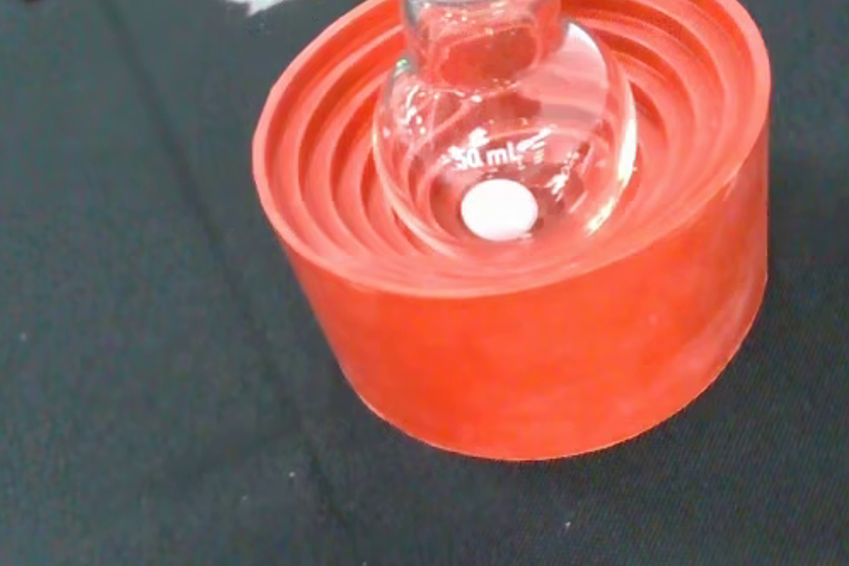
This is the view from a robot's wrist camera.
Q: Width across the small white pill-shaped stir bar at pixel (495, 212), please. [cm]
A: Looks like 1.3 cm.
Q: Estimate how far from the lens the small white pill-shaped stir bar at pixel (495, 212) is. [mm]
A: Close to 179 mm.
